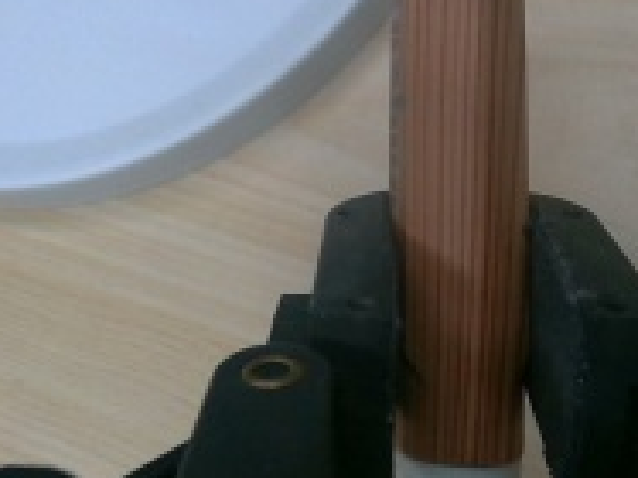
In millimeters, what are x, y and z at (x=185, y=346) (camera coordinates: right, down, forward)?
(-29, 23, 168)

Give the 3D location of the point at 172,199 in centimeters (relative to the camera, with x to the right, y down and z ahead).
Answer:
(-3.4, -0.9, 17.9)

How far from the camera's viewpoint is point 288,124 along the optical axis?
174 mm

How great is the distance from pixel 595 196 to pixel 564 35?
0.124 ft

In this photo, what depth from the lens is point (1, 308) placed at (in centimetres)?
18.6

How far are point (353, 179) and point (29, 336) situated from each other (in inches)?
3.35

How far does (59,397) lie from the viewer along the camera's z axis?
17.5 centimetres

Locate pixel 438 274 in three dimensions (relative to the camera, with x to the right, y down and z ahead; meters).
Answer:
(0.014, 0.004, 0.085)

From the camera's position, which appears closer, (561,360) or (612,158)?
(561,360)

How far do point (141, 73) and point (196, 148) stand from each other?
2.4cm

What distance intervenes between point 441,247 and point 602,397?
2.4 cm

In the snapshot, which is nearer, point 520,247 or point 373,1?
point 520,247

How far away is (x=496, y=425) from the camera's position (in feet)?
0.278

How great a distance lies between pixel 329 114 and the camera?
17.1 centimetres

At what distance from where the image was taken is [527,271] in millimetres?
86

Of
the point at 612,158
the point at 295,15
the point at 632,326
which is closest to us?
the point at 632,326

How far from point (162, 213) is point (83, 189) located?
1.9cm

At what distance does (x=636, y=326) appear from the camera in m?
0.068

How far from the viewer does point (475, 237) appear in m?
0.083

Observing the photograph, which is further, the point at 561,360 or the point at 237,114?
the point at 237,114

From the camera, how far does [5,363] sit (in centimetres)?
18.2

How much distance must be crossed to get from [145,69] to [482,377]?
124mm

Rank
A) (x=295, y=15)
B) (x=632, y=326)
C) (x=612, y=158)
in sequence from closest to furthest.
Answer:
(x=632, y=326) < (x=612, y=158) < (x=295, y=15)
